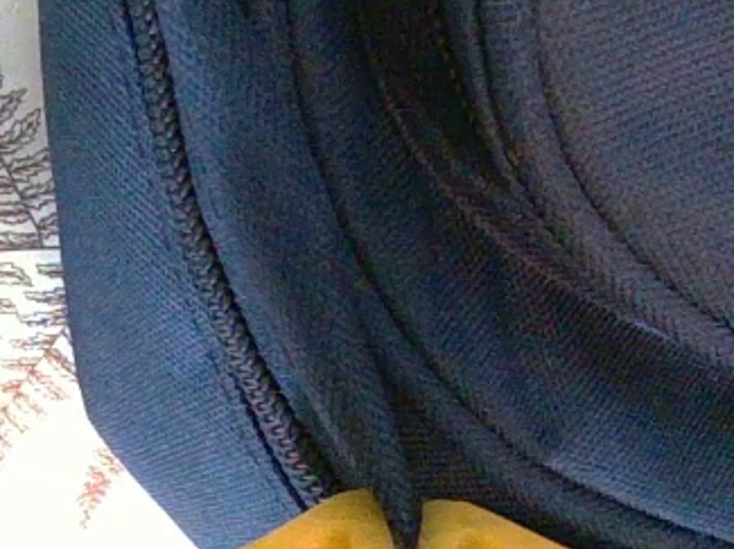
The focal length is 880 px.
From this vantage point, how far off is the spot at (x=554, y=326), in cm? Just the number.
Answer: 12.1
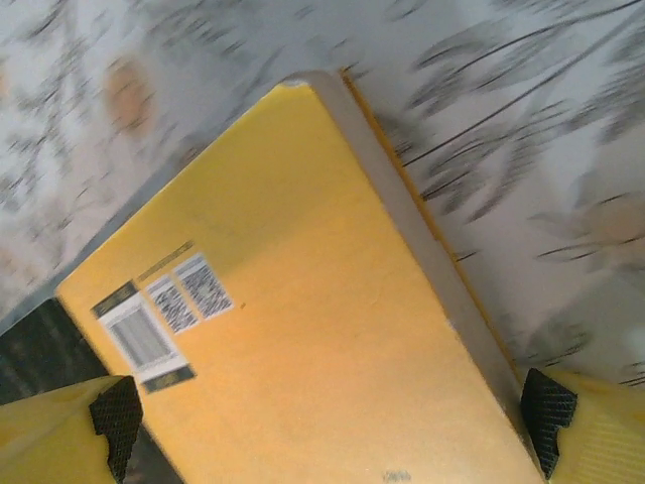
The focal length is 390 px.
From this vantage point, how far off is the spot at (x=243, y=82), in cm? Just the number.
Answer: 10.2
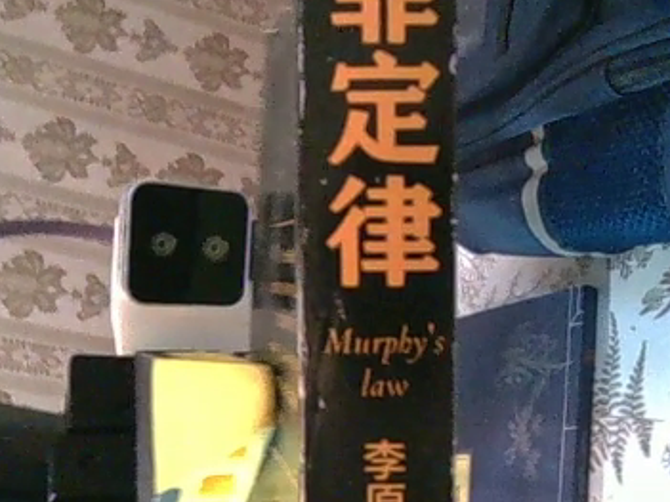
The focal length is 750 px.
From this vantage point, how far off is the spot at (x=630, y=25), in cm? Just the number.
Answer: 22.9
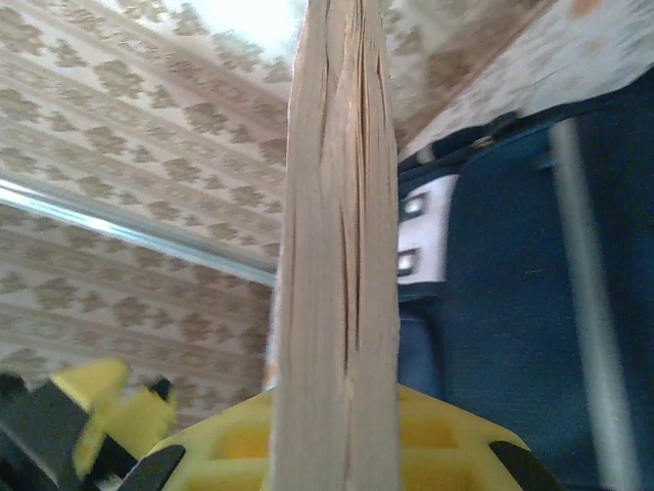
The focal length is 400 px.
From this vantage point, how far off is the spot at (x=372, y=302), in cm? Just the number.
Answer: 6.3
